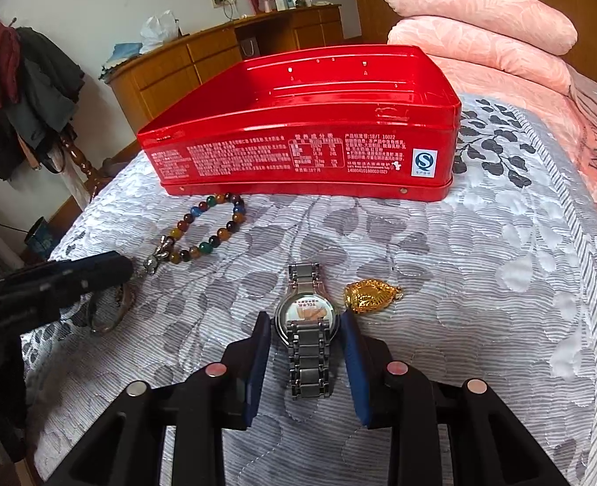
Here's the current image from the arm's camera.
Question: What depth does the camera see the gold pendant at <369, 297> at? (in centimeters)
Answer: 12.7 centimeters

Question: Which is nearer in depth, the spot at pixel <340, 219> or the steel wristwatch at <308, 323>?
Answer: The steel wristwatch at <308, 323>

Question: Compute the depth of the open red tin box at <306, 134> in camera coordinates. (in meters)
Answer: 0.153 meters

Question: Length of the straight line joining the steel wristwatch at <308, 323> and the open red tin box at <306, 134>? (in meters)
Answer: 0.107 meters

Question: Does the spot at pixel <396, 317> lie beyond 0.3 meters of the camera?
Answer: No

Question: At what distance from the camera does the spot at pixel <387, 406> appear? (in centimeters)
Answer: 6.4 centimeters

